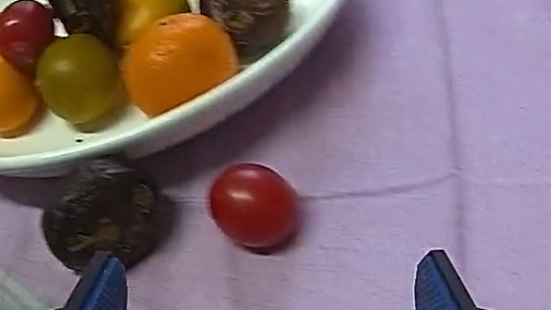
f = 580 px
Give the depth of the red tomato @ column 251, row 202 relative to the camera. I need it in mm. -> 186 mm.
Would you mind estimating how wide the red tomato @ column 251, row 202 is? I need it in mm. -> 31 mm.
